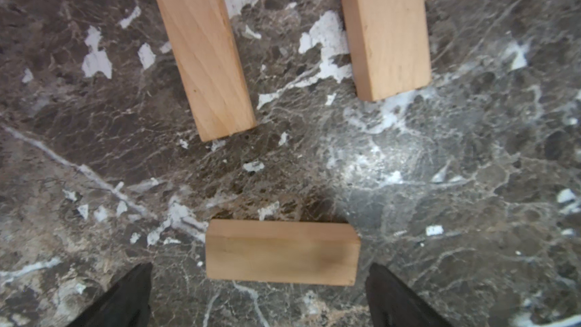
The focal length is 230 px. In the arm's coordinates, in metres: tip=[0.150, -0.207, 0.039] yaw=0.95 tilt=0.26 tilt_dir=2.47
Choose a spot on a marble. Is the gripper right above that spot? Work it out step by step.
Marble: at (467, 155)
Spot straight below the gripper: (259, 252)
Gap right in the image ≈ 0.103 m
Gap up in the image ≈ 0.043 m
Image right, in the arm's axes = (cos(yaw), sin(yaw)) = (cos(0.95), sin(0.95)) = (0.582, 0.813)
Image up, in the arm's axes = (-sin(yaw), cos(yaw)) = (-0.813, 0.582)
Move = gap right * image right + gap up * image up = 0.103 * (0.582, 0.813) + 0.043 * (-0.813, 0.582) = (0.025, 0.109) m
New position = tip + move = (0.150, -0.207) + (0.025, 0.109) = (0.175, -0.098) m
Distance to move = sqrt(0.025^2 + 0.109^2) = 0.112 m
Lined up (within 0.02 m)? 0.112 >= 0.02, so no
